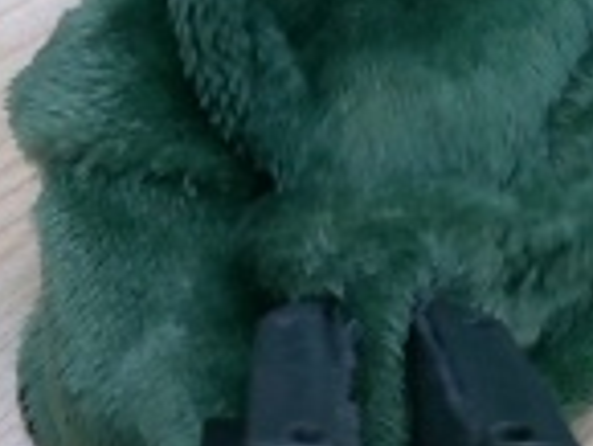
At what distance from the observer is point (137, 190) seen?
109 millimetres

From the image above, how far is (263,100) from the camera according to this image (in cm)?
11.8

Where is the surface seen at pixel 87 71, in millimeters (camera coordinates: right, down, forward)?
(-24, -17, 106)

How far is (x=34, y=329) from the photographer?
0.129 meters

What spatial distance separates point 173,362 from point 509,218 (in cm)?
5.0

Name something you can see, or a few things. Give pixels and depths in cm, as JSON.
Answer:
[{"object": "cloth", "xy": [480, 59], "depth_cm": 13.3}]

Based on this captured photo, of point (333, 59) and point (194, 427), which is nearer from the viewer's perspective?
point (194, 427)

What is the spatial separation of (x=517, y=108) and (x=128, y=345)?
68 millimetres

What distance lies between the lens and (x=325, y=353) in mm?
90

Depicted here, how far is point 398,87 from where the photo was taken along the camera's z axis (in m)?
0.128

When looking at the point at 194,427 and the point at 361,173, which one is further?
the point at 361,173

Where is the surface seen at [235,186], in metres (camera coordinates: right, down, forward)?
(-0.007, -0.004, 0.105)

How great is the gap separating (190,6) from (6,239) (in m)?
0.077

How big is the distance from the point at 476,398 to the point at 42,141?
0.063 metres

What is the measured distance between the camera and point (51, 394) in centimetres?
11.2

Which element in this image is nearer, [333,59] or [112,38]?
[112,38]

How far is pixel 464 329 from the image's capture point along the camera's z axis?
0.094 m

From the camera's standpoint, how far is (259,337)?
0.093 metres
